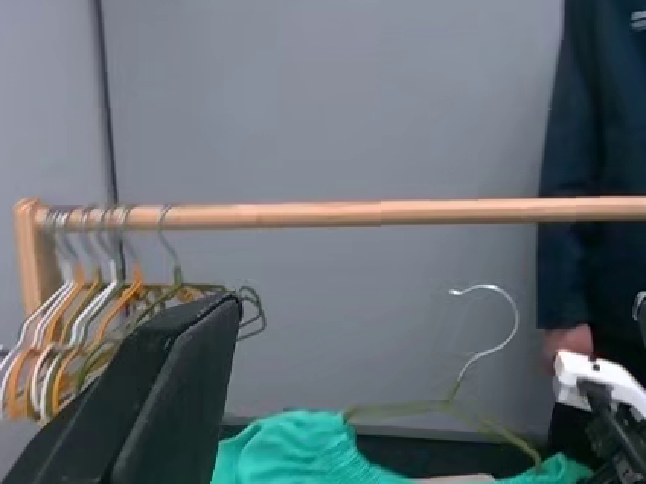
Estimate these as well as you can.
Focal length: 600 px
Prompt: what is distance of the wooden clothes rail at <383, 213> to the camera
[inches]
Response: 25.8 in

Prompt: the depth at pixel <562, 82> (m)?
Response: 0.834 m

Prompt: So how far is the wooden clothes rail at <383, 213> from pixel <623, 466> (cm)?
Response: 37.4 cm

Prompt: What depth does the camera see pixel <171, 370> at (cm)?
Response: 7.4 cm

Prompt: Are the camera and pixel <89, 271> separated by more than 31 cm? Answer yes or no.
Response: Yes

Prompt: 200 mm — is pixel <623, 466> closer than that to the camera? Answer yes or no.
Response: No

